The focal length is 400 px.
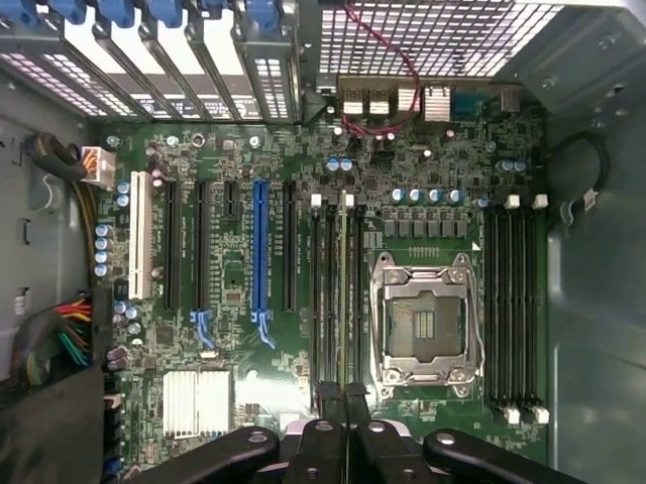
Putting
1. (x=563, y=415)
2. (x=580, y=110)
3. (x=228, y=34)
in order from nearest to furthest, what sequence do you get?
(x=228, y=34) < (x=580, y=110) < (x=563, y=415)

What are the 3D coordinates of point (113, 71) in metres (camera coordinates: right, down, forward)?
(-0.109, -0.092, 0.205)

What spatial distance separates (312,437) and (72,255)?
237mm

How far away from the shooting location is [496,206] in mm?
275

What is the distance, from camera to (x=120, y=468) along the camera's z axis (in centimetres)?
27.5

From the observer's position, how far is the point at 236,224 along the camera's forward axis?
0.925 ft

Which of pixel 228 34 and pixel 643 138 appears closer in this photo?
pixel 228 34

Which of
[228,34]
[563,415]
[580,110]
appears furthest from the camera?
[563,415]

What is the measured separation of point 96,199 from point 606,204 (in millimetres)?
331

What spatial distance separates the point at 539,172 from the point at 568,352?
129mm

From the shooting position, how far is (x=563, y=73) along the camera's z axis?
21.1 centimetres

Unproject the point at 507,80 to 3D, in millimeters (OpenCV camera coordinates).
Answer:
(120, -108, 256)

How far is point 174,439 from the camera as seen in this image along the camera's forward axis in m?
0.276

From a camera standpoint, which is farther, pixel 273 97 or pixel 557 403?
pixel 557 403

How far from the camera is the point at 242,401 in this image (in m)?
0.278

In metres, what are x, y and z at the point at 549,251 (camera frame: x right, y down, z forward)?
(0.166, 0.004, 0.288)

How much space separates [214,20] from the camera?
6.93 inches

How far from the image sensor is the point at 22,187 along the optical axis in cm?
21.8

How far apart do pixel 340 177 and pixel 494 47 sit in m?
0.122

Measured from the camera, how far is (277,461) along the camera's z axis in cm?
9.0

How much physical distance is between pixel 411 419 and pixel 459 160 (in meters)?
0.190

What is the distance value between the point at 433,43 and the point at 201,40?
0.120m

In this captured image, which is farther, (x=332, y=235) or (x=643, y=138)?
(x=332, y=235)
